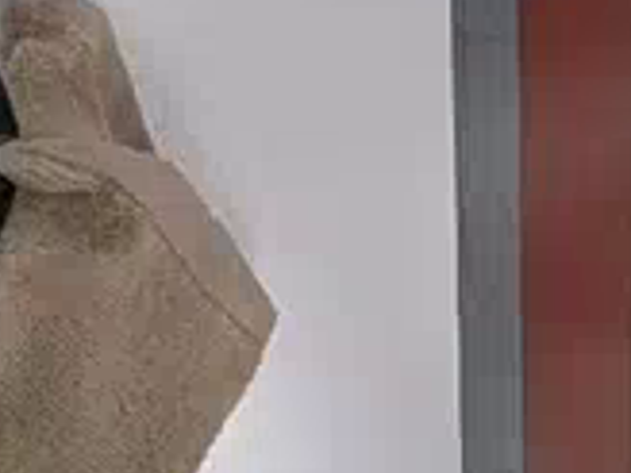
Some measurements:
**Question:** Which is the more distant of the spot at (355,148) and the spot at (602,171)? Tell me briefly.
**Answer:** The spot at (602,171), I'd say.

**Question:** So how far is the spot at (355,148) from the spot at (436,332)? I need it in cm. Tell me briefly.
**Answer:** Around 12.1 cm.

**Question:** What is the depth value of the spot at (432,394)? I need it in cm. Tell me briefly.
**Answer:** It's 45.0 cm away.

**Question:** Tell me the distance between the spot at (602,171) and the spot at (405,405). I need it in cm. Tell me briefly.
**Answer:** 231.6 cm or so.

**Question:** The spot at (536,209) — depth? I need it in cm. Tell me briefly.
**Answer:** It's about 227.6 cm away.

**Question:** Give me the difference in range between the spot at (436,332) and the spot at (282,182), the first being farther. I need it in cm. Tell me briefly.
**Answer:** About 9.8 cm.

